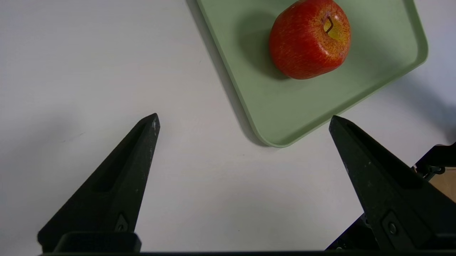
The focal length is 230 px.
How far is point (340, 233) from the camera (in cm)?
28.8
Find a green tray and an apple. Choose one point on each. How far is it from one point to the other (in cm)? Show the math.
Green tray: at (290, 105), depth ≈ 27.1 cm
Apple: at (311, 34), depth ≈ 20.4 cm
Gap across the image ≈ 5.7 cm
Depth gap = 27.1 - 20.4 = 6.7 cm
Total distance = √(gap across the image² + depth gap²) = √(5.7² + 6.7²) = 8.8 cm
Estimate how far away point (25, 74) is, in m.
0.175
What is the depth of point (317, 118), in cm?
28.6
